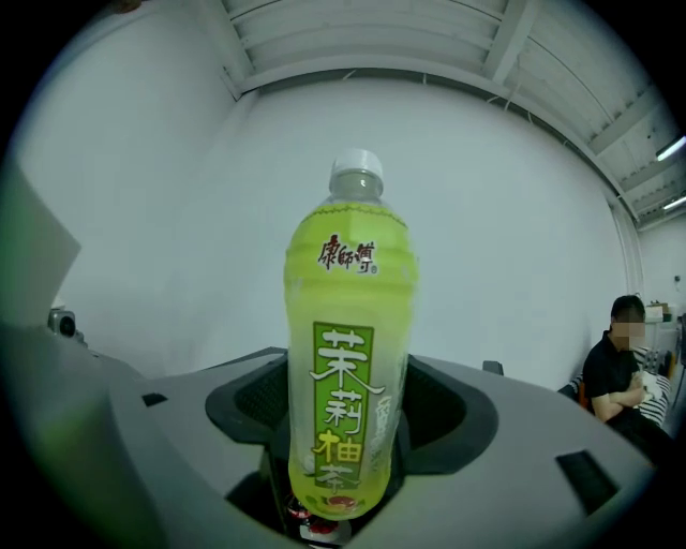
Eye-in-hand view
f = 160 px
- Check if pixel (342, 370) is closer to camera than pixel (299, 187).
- yes
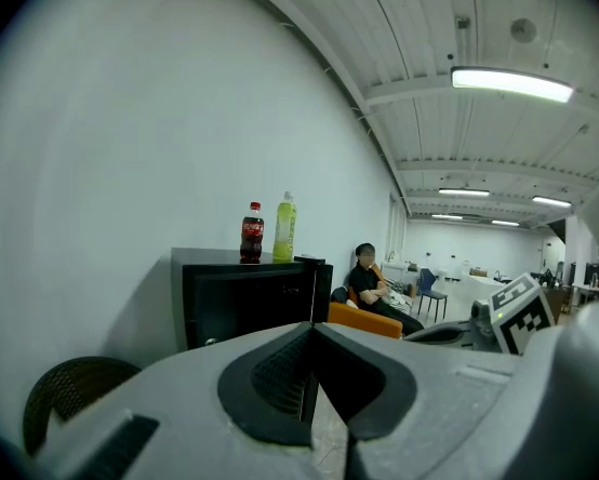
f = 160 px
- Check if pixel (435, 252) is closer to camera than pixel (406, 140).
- no
